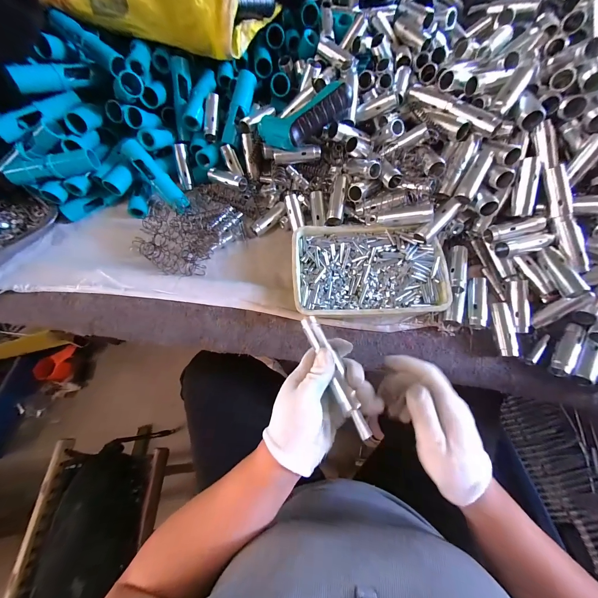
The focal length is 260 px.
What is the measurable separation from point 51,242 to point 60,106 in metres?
0.201

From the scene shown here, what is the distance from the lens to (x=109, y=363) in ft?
3.224

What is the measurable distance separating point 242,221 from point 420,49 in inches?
15.80

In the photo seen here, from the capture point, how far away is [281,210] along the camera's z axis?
0.425 metres

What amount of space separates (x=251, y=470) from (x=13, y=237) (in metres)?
0.514

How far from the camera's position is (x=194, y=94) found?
1.384ft

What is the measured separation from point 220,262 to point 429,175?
31.9cm

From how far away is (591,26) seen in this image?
347 mm

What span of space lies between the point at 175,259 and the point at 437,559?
445 millimetres

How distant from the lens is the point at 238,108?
418 mm

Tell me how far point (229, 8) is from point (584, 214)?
55.1 cm

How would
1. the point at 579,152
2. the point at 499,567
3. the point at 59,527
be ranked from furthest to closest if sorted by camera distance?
the point at 59,527, the point at 579,152, the point at 499,567

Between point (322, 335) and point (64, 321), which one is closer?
point (322, 335)

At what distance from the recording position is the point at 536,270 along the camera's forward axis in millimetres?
347

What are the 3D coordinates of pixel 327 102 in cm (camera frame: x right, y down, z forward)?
(3.7, -26.3, 35.0)

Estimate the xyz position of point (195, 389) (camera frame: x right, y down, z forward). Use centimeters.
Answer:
(-20.0, 17.5, 50.1)

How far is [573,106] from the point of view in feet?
1.067

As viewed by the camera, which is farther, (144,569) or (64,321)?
(64,321)

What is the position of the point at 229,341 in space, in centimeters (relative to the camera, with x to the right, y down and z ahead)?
(-9.8, 6.0, 36.7)

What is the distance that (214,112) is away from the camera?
425 mm

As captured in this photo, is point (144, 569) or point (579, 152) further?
point (579, 152)

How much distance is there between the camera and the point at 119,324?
0.383 m

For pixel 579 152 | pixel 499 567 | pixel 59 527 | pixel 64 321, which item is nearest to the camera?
pixel 499 567
